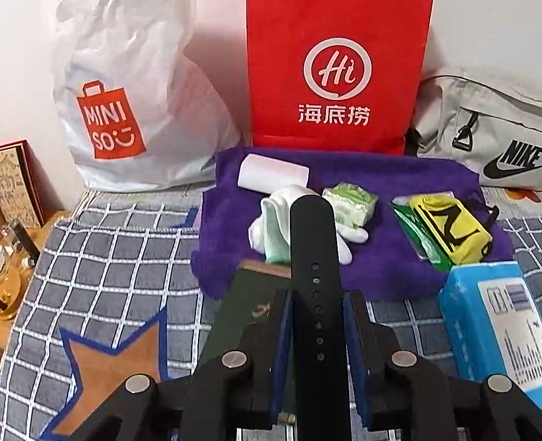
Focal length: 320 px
Which of these two is further from the camera: the point at (335,392), the point at (433,107)?
=> The point at (433,107)
Say the depth of the point at (510,29).
=> About 366 millimetres
Estimate how far the point at (510,29) lies from the point at (335,392) in the physical scene.
=> About 626 millimetres
Identify whichever of the point at (510,167) and the point at (408,3) lies farther from the camera.
=> The point at (510,167)
